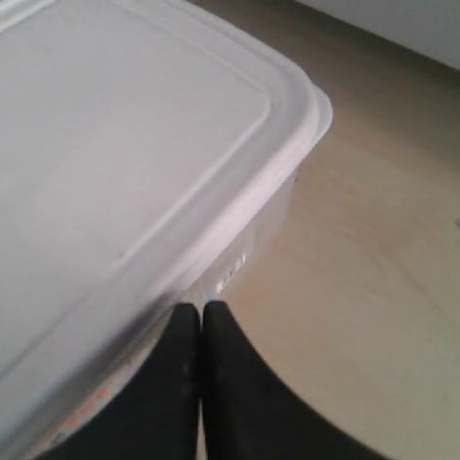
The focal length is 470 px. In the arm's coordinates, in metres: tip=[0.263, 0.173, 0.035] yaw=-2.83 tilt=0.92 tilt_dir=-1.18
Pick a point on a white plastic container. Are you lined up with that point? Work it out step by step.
White plastic container: at (70, 163)
Spot straight below the gripper: (210, 383)
Gap right in the picture ≈ -0.041 m
Gap up in the picture ≈ 0.053 m
Picture right, in the arm's axes = (cos(yaw), sin(yaw)) = (cos(-2.83), sin(-2.83)) = (-0.952, -0.307)
Picture up, in the arm's axes = (-sin(yaw), cos(yaw)) = (0.307, -0.952)
Move = gap right × picture right + gap up × picture up = -0.041 × (-0.952, -0.307) + 0.053 × (0.307, -0.952) = (0.055, -0.038) m
Goal = tip + move = (0.263, 0.173) + (0.055, -0.038) = (0.318, 0.135) m
Distance to move = √(0.055² + (-0.038)²) = 0.067 m
Lined up (within 0.02 m)? 0.067 ≥ 0.02, so no
